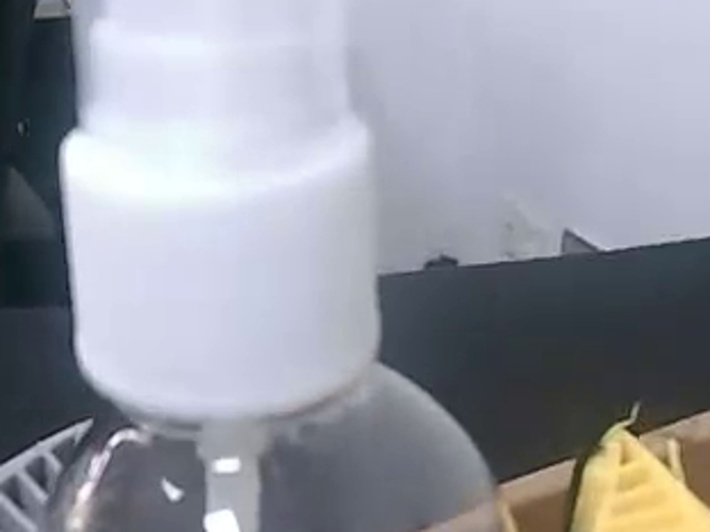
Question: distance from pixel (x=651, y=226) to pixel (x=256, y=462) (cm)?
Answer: approx. 125.5 cm

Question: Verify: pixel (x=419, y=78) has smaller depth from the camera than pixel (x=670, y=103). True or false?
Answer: false

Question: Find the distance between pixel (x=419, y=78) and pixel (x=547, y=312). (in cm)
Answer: approx. 135.5 cm

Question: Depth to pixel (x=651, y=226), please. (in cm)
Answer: approx. 129.6 cm

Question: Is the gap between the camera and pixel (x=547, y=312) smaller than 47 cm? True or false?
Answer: true

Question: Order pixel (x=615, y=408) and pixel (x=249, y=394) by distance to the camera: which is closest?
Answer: pixel (x=249, y=394)

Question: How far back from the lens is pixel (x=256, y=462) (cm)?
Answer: approx. 9.5 cm

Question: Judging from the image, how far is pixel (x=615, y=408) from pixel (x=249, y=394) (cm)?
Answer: approx. 22.4 cm

